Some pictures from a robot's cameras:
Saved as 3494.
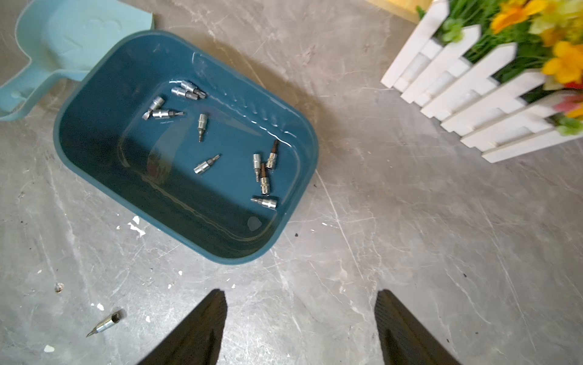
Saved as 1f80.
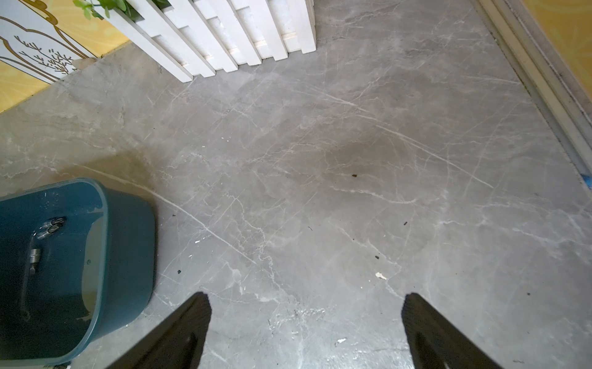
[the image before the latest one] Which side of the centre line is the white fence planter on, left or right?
right
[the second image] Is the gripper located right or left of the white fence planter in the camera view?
right
